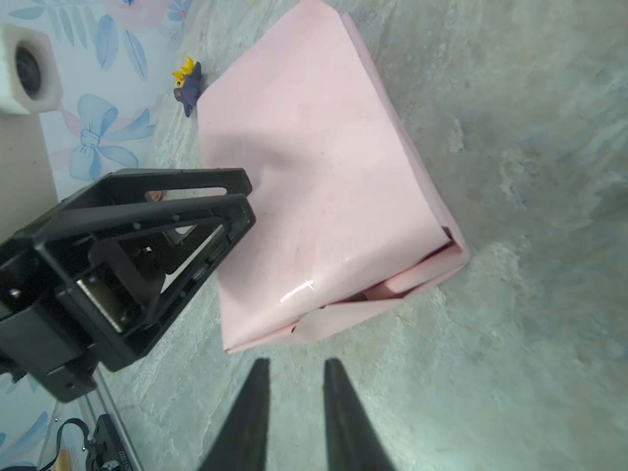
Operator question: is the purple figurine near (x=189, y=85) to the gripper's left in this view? Yes
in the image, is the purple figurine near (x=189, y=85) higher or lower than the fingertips Higher
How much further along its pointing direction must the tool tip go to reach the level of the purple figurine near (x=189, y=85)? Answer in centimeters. 39.0 centimeters
